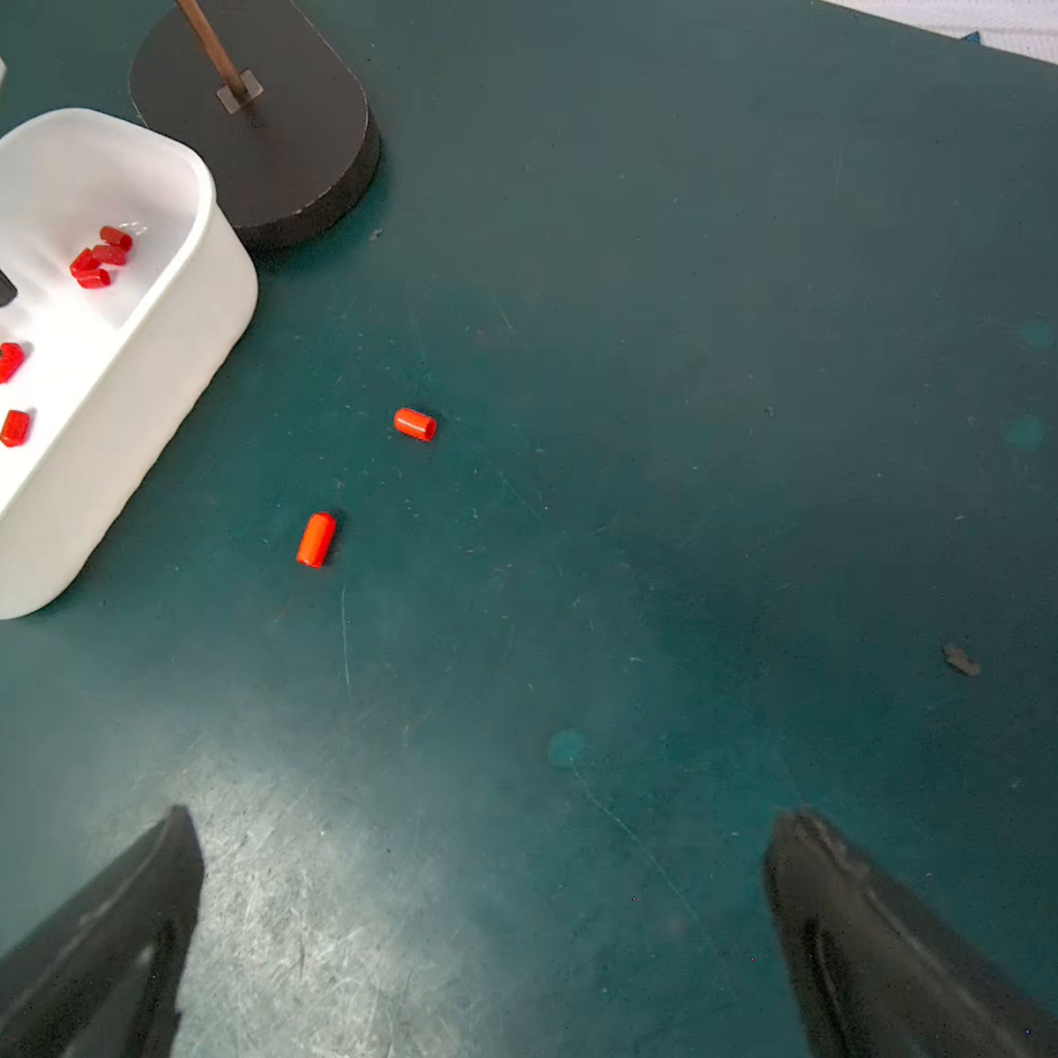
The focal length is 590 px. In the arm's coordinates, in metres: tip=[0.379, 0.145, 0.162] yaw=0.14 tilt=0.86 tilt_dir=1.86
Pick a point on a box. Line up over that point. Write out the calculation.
Box: at (164, 365)
Going straight down, the gripper lands at: (537, 811)
Error right in the image ≈ -0.177 m
Error up in the image ≈ 0.186 m
Image right, in the arm's axes = (cos(yaw), sin(yaw)) = (cos(0.14), sin(0.14)) = (0.990, 0.140)
Image up, in the arm's axes = (-sin(yaw), cos(yaw)) = (-0.140, 0.990)
Move = error right × image right + error up × image up = -0.177 × (0.990, 0.140) + 0.186 × (-0.140, 0.990) = (-0.201, 0.159) m
New position = tip + move = (0.379, 0.145) + (-0.201, 0.159) = (0.178, 0.304) m
Length of the move = √((-0.201)² + 0.159²) = 0.256 m
Lined up before the move (within 0.02 m)? 0.256 ≥ 0.02, so no
